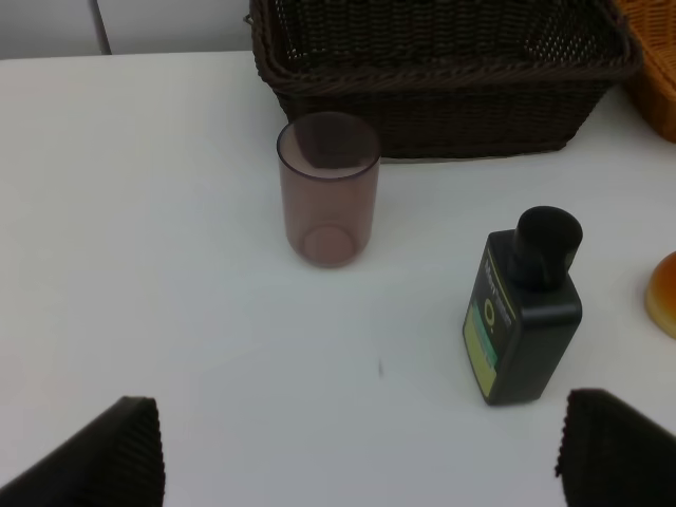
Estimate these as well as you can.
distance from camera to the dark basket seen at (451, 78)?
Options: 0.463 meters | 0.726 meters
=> 0.463 meters
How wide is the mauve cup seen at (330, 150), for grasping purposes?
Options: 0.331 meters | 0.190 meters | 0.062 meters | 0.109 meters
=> 0.062 meters
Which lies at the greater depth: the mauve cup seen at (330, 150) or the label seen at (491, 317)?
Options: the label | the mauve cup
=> the mauve cup
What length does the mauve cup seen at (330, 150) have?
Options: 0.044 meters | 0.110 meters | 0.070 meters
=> 0.110 meters
